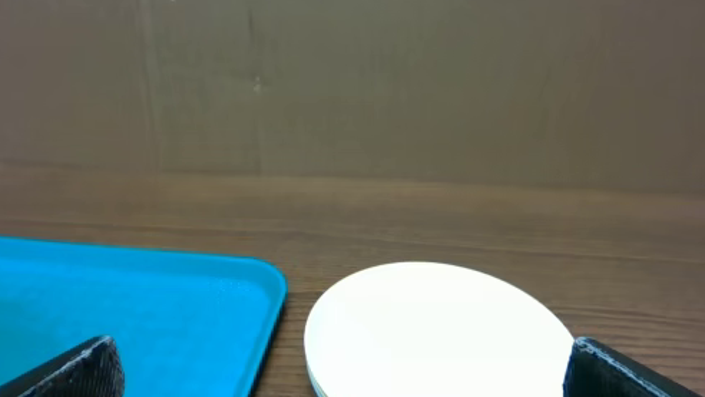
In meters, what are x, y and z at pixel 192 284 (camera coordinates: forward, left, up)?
(0.414, 0.143, -0.077)

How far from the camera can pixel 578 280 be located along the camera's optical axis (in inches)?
17.15

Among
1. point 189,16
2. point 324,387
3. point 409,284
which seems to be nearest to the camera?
point 324,387

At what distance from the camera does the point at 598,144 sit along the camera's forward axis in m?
0.595

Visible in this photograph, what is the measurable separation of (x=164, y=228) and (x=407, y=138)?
318 mm

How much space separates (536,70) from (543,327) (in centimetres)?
34.3

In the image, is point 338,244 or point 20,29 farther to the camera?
point 20,29

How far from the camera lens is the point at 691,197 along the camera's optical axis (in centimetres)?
60.2

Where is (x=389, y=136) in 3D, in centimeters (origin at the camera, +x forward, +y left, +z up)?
(61.1, -4.8, 8.1)

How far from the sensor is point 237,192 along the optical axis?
594 mm

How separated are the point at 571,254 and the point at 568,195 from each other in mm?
149

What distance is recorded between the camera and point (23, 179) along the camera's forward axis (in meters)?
0.621

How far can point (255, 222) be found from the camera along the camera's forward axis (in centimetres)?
52.4

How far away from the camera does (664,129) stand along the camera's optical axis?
0.581m

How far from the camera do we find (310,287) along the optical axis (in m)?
0.419

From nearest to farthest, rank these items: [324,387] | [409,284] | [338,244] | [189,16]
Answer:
[324,387] < [409,284] < [338,244] < [189,16]

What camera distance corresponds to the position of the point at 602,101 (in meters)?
0.572

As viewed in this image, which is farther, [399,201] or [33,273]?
[399,201]

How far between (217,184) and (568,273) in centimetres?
43.1

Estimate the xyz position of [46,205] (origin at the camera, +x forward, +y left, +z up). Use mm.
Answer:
(552, 372, -9)

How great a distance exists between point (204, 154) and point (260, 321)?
1.116 ft

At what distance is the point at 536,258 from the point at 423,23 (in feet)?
0.975

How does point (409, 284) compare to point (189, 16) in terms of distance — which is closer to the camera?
point (409, 284)
